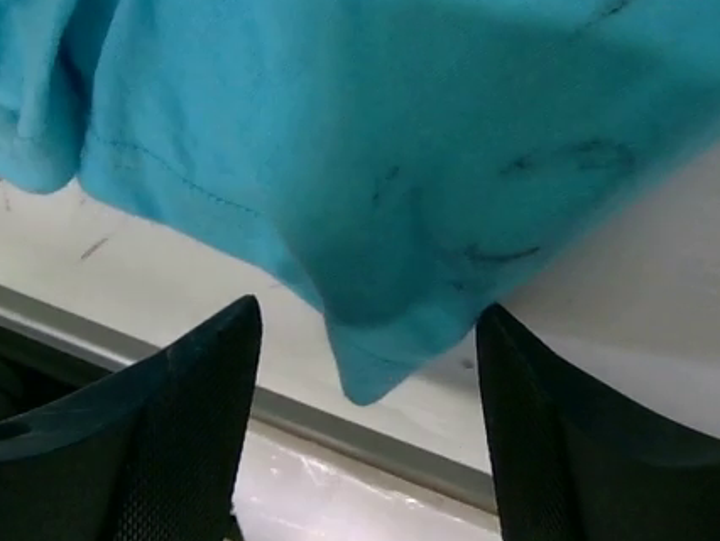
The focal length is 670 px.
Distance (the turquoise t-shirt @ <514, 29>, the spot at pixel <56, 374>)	210 mm
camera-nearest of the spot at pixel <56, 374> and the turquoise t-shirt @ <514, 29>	The turquoise t-shirt @ <514, 29>
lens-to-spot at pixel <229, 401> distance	126 mm
